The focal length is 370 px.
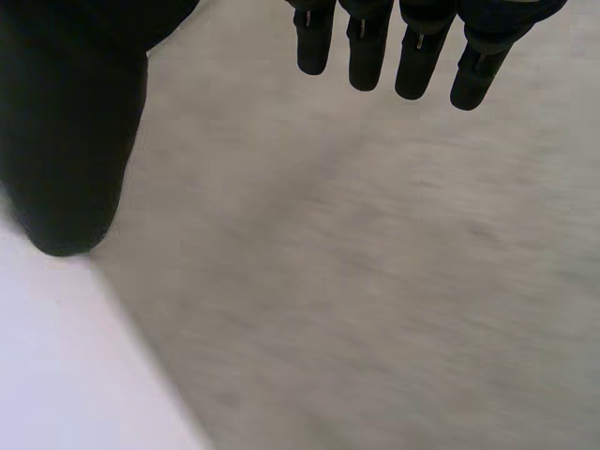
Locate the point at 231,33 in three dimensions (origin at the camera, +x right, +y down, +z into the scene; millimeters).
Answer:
(-154, -442, 859)

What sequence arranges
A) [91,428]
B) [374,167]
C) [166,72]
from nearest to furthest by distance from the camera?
[91,428] < [374,167] < [166,72]

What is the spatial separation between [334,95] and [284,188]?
0.742 feet

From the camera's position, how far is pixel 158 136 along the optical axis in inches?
31.33

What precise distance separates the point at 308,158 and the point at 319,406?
434 millimetres

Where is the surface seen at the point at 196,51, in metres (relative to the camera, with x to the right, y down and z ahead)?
(-0.235, -0.400, 0.860)

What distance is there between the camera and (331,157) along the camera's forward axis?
2.327 ft

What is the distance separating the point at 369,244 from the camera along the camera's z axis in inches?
25.26

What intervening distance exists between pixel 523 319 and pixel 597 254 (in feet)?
0.523

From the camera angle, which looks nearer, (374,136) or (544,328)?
(544,328)

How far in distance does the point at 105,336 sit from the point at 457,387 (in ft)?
1.932

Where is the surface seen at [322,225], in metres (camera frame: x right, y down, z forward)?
(0.045, 0.006, 0.667)

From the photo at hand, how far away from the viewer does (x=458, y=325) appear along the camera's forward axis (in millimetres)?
574

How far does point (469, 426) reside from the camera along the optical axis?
0.528 metres

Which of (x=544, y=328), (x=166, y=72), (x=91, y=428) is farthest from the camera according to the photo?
(x=166, y=72)

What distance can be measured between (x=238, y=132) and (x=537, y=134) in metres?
0.564

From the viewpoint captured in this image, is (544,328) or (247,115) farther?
(247,115)

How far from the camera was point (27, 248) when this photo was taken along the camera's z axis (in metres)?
0.657

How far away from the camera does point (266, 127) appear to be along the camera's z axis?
2.479 ft

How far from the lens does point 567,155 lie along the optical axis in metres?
0.636

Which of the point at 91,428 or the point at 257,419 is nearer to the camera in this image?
the point at 91,428

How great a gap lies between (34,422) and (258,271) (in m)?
0.364

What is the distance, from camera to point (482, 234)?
61.5cm
